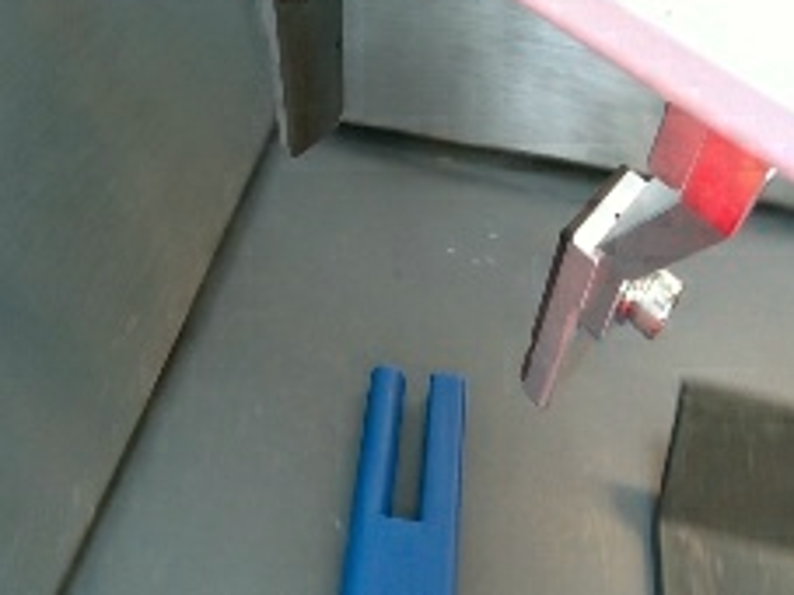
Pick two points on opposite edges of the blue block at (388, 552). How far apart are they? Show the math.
Real span ≈ 3.7 cm
Endpoints: (347, 548), (455, 560)
Span in pixels = sqrt((455 - 347)^2 + (560 - 548)^2) = 109 px
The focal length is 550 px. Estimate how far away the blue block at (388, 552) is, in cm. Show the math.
Depth = focal length * real span / span in pixels = 550 * 3.7 / 109 = 18.7 cm
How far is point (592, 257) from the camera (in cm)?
10.0
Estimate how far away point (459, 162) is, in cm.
30.8
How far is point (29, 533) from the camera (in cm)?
18.7
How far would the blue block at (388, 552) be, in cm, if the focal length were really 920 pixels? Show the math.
Depth = focal length * real span / span in pixels = 920 * 3.7 / 109 = 31.2 cm
